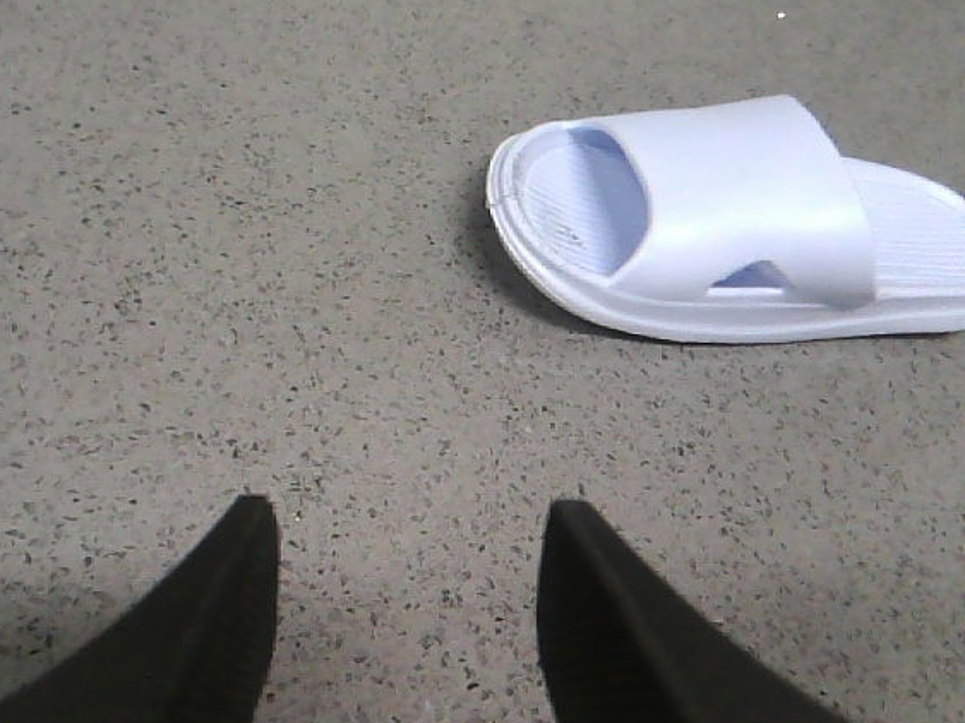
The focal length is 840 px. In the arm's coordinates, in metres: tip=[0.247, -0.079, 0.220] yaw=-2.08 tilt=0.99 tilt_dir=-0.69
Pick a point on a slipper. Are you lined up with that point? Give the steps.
Slipper: at (715, 223)
Where the gripper would land, going straight down: (280, 706)
Offset right in the image: about 0.122 m
Offset up in the image: about 0.147 m
Image right, in the arm's axes = (cos(yaw), sin(yaw)) = (cos(-2.08), sin(-2.08)) = (-0.487, -0.873)
Image up, in the arm's axes = (-sin(yaw), cos(yaw)) = (0.873, -0.487)
Move = offset right * image right + offset up * image up = 0.122 * (-0.487, -0.873) + 0.147 * (0.873, -0.487) = (0.069, -0.178) m
New position = tip + move = (0.247, -0.079) + (0.069, -0.178) = (0.316, -0.257) m
Length of the move = sqrt(0.069^2 + (-0.178)^2) = 0.191 m
Lined up (within 0.02 m)? 0.191 >= 0.02, so no
